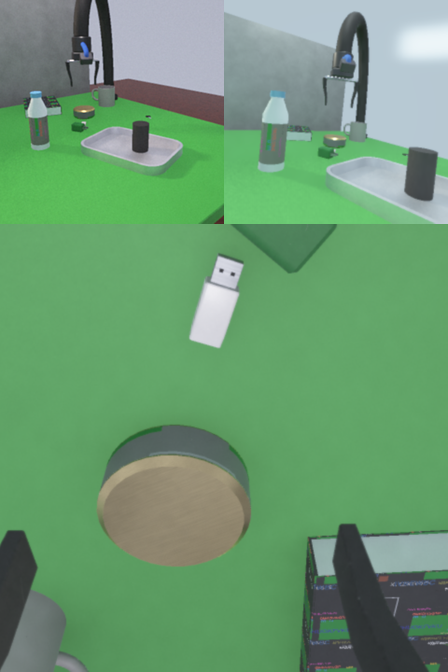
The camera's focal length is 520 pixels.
Question: how far apart the book @ [428, 595] and the USB stick @ [217, 302]
Answer in cm. Digits only.
Answer: 22.9

Question: how far apart the can @ [174, 496] and pixel [411, 410]
Answer in cm. Digits only.
Answer: 13.8

Question: how far apart pixel [111, 278] and pixel [238, 583]
Answer in cm. Digits only.
Answer: 23.0

Question: how far apart pixel [393, 305] and pixel [178, 456]
Answer in cm. Digits only.
Answer: 12.8

Question: how far apart pixel [129, 287] and pixel [120, 428]
Answer in cm. Digits only.
Answer: 8.0

